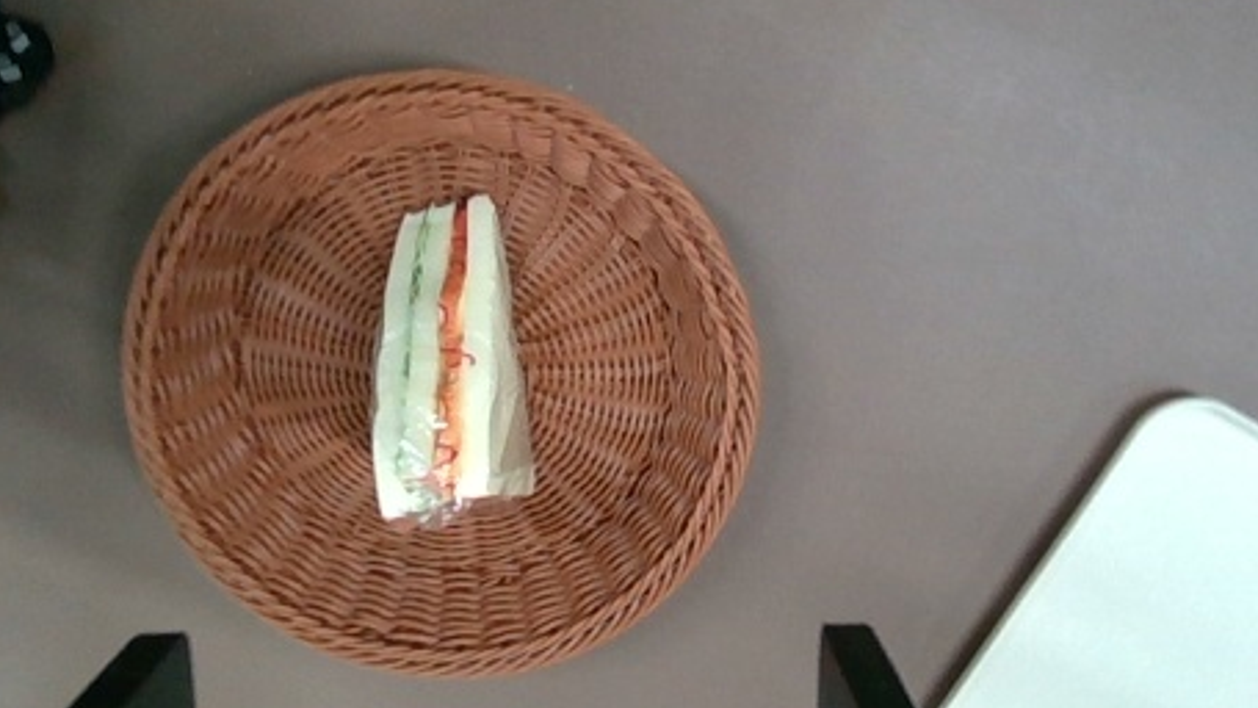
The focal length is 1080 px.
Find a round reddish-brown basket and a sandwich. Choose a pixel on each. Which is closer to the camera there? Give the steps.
Round reddish-brown basket: at (222, 499), depth ≈ 52.6 cm
Sandwich: at (443, 363), depth ≈ 45.3 cm
Comparison: 45.3 < 52.6
Answer: sandwich
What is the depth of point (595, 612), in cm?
52.1
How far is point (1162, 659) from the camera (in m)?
0.586
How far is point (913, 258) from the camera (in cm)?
54.0
